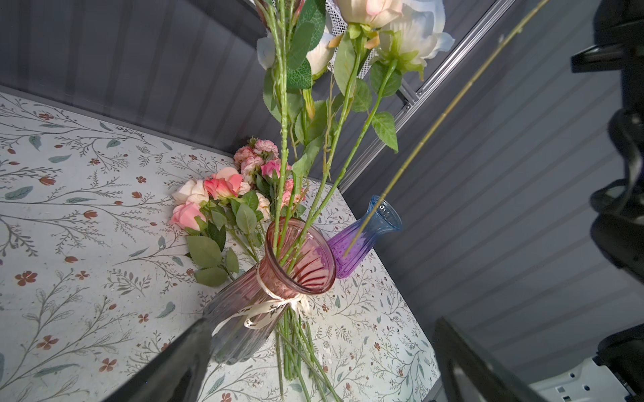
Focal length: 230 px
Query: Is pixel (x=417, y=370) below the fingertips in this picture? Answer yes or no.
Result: Yes
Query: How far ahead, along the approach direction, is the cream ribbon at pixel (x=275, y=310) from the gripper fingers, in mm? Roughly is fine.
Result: 125 mm
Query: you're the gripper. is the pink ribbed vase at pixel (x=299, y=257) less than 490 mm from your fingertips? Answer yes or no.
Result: Yes
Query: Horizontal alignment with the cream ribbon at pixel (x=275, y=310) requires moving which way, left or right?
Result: Left
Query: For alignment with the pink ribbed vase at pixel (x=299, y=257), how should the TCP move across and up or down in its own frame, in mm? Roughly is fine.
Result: Left by 28 mm, down by 114 mm
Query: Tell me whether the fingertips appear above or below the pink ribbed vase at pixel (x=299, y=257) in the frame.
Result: Below
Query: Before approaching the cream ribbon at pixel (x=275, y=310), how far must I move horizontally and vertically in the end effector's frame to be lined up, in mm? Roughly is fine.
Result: Left by 53 mm, down by 141 mm
